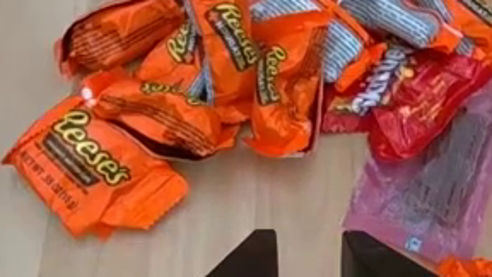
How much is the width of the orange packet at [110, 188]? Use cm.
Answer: roughly 4.5 centimeters
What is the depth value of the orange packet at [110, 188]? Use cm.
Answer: roughly 24.2 centimeters
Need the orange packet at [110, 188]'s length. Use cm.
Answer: roughly 7.0 centimeters
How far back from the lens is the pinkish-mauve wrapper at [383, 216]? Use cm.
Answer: roughly 26.2 centimeters
